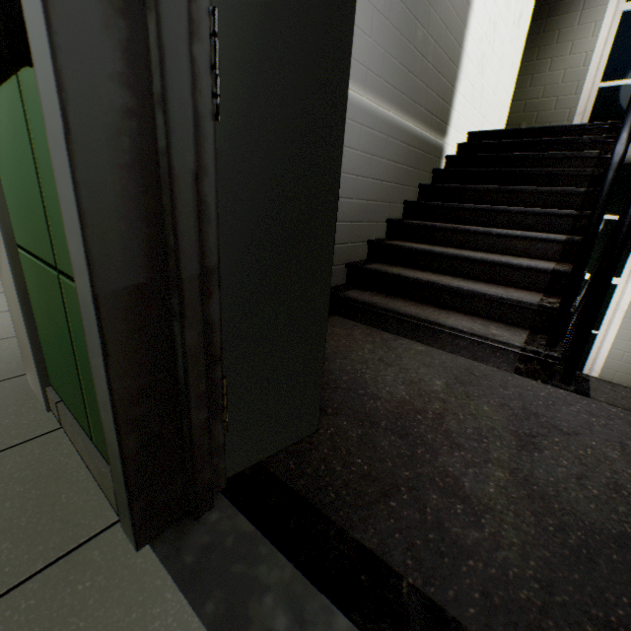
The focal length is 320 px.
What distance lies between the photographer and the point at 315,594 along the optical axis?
687 millimetres

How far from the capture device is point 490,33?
363 cm

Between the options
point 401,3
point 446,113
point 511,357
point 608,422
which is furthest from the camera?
point 446,113

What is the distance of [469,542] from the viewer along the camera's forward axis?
0.82 metres

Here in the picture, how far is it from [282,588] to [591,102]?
263 inches

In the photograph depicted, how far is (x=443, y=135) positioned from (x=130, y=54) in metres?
3.66

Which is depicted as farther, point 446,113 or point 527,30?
point 527,30

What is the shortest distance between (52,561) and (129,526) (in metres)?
0.17

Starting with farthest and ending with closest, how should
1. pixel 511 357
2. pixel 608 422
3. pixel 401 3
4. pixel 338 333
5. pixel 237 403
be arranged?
1. pixel 401 3
2. pixel 338 333
3. pixel 511 357
4. pixel 608 422
5. pixel 237 403

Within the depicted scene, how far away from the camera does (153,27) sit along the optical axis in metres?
0.48

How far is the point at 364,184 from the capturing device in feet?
8.15

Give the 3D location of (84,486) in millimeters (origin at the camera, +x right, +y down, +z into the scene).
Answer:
(-654, 484, 892)

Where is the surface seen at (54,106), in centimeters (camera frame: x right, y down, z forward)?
(-37, -30, 45)

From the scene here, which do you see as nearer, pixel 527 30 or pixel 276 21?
pixel 276 21

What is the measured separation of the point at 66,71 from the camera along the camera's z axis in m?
0.43

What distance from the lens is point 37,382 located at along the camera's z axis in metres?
1.16

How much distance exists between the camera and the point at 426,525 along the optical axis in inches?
33.6

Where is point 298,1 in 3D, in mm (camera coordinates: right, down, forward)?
(-36, -657, 660)

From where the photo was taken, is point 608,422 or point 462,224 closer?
point 608,422

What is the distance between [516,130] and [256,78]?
411 cm

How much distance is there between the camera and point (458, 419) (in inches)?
51.2

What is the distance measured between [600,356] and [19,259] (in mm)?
6752

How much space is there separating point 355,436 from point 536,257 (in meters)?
2.02
